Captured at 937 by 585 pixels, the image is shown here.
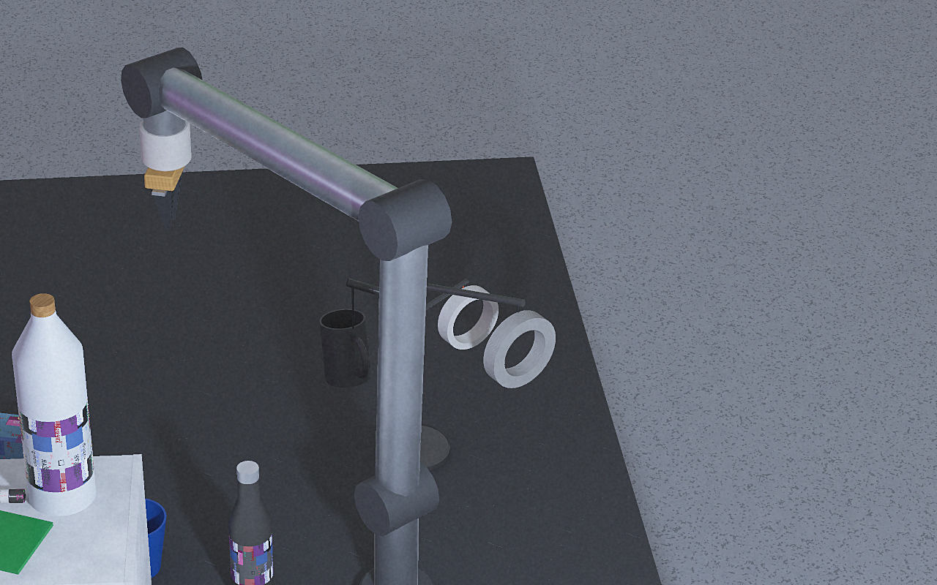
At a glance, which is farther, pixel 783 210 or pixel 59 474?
pixel 783 210

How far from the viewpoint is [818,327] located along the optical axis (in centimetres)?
493.5

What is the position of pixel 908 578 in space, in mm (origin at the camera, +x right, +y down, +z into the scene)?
(861, 560, 4229)

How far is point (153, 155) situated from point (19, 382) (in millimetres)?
510

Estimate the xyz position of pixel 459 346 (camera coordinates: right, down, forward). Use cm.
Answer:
(-1.4, 8.2, 327.2)

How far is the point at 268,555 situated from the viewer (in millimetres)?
3021

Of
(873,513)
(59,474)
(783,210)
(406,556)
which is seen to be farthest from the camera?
(783,210)

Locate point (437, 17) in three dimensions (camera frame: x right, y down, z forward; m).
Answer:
(-0.089, -0.788, 6.175)

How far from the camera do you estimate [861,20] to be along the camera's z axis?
622.2 cm

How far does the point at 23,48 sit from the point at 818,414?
254.8 cm

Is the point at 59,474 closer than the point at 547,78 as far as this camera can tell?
Yes

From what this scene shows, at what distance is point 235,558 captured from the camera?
3.016 m

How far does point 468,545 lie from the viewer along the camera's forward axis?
10.437 feet

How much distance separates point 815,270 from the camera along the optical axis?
16.827ft

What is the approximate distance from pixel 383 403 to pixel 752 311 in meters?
2.275

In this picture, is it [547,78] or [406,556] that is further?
[547,78]

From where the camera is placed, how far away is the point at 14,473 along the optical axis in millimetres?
2882

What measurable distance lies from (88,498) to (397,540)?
0.429 m

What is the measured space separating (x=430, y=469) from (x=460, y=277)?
543 millimetres

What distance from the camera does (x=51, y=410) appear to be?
2.715m

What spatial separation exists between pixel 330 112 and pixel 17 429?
2.588m

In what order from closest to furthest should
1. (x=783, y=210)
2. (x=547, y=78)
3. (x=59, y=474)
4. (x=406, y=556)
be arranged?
(x=59, y=474) → (x=406, y=556) → (x=783, y=210) → (x=547, y=78)

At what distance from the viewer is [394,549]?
2.976 m
